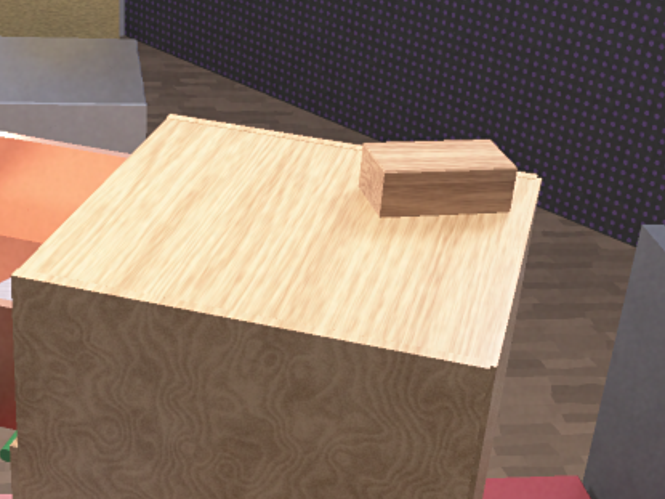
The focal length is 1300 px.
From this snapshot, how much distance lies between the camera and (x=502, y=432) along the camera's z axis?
292.8 cm

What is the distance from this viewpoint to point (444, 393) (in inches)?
27.69

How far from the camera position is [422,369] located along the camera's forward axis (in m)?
0.700

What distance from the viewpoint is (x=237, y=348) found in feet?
2.366

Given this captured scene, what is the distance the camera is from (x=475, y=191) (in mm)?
856

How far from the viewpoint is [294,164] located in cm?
91.3

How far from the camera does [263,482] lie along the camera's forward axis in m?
0.757

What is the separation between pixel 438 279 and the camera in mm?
777
